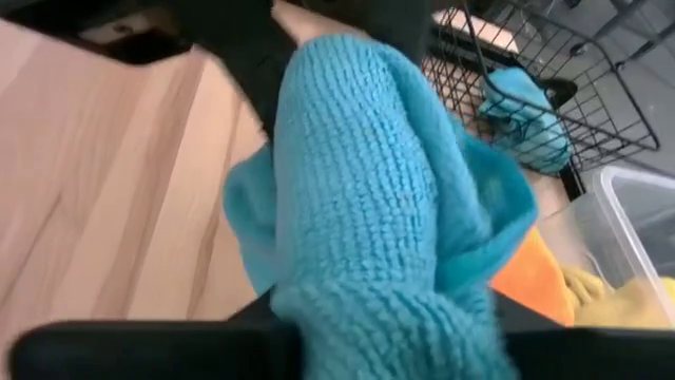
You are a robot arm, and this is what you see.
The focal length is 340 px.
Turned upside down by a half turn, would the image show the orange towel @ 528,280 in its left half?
Yes.
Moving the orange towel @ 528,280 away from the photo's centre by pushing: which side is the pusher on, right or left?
Left.
